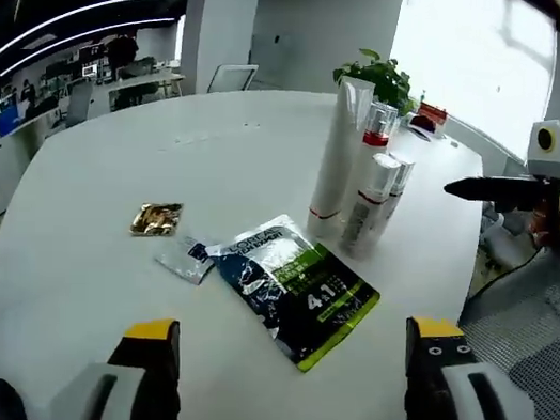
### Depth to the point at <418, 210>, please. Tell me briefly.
I'd estimate 37.0 cm.

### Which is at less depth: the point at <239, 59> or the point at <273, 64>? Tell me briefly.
The point at <239, 59>, by the look of it.

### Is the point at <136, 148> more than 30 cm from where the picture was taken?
Yes.

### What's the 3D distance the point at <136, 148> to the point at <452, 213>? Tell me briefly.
Straight line: 72.7 cm.

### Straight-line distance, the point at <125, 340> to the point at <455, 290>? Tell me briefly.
It's about 35.1 cm.

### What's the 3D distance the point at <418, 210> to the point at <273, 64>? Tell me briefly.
That's roughly 346.0 cm.

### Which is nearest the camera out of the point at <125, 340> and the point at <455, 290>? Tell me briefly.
That would be the point at <125, 340>.

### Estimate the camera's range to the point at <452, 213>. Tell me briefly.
The camera is 38.6 cm from the point at <452, 213>.

